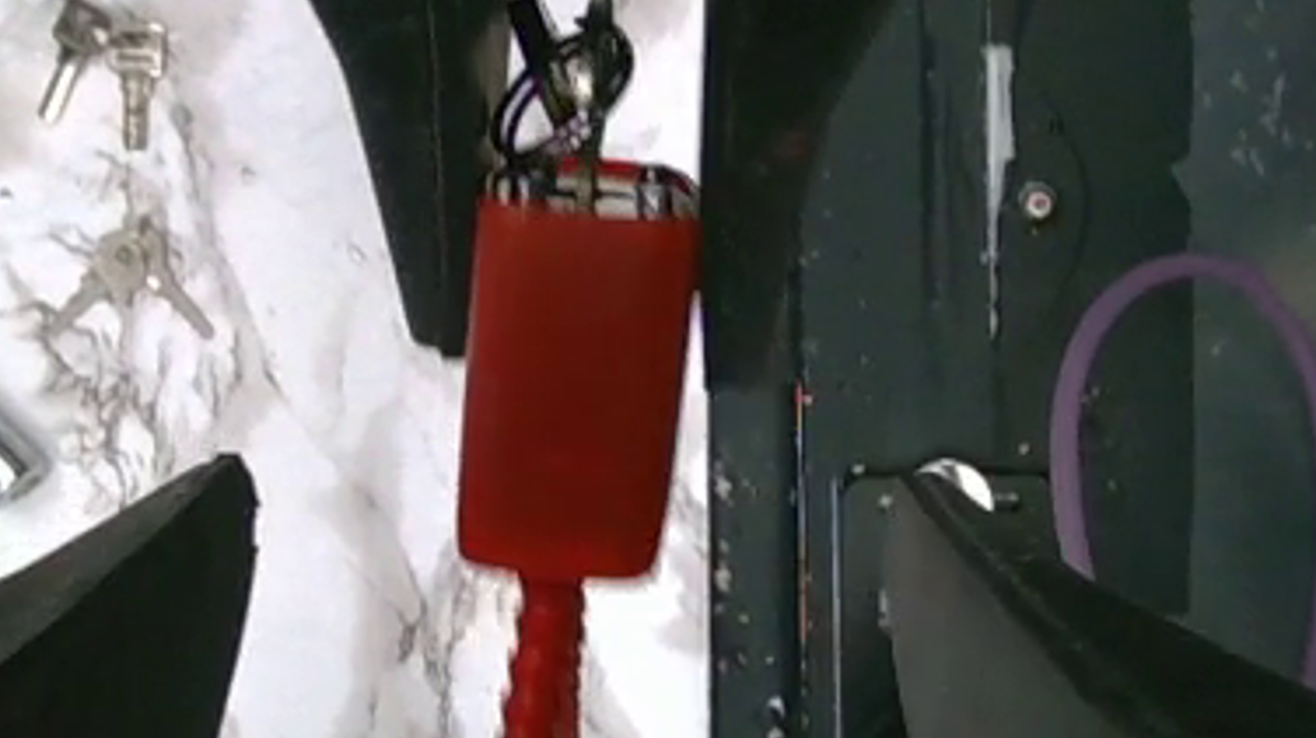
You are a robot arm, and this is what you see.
Question: In an upside-down mirrored copy of this picture, flipped only top to bottom, which half holds the key near 78,29: right or left?
Answer: left

Question: When the key near 78,29 is dragged toward the photo's centre, which side of it leads, left or right?
Answer: right

